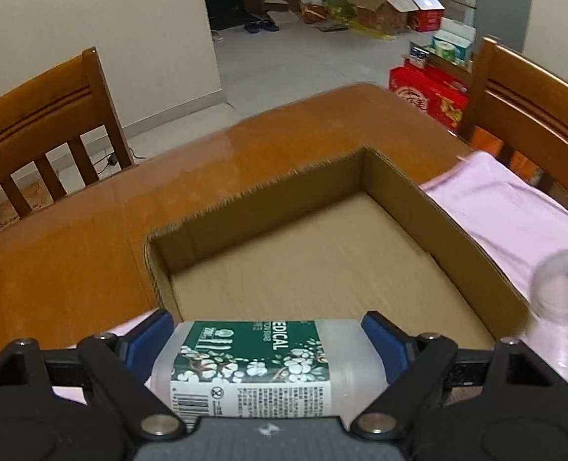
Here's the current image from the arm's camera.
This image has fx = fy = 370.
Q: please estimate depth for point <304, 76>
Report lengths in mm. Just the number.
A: 2282
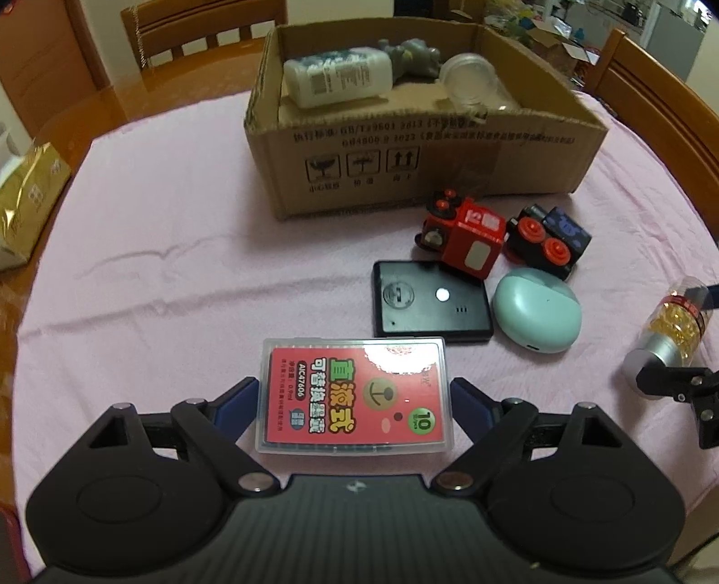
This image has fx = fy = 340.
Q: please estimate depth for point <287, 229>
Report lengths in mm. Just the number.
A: 222
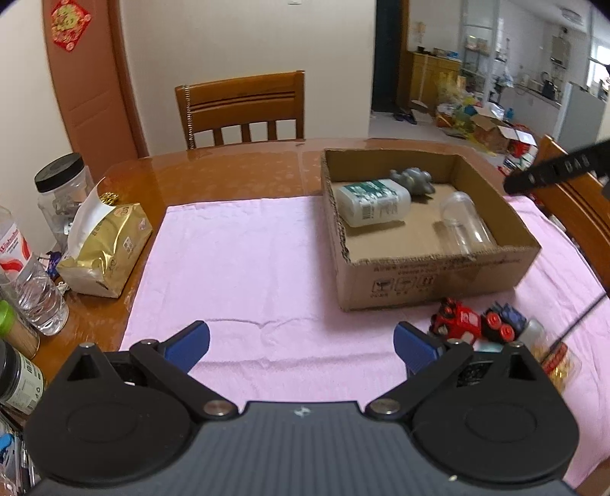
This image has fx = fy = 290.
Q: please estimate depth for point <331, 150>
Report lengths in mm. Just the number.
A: 417
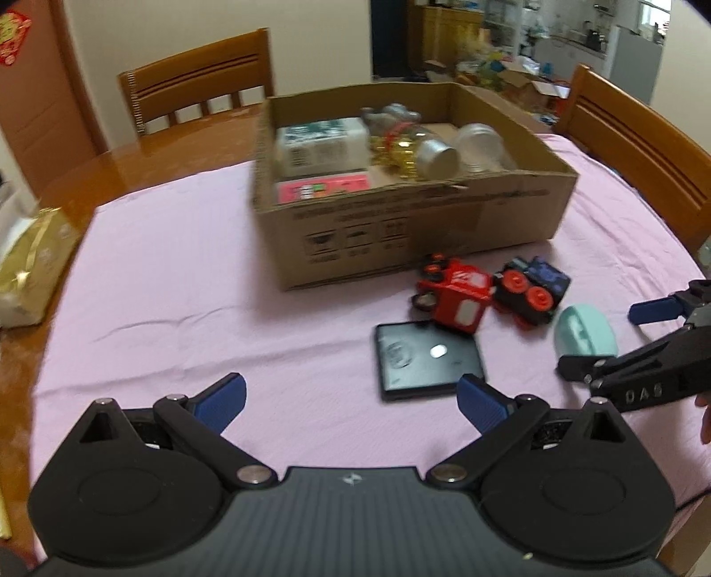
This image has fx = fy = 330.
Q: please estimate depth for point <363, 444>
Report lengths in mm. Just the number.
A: 176
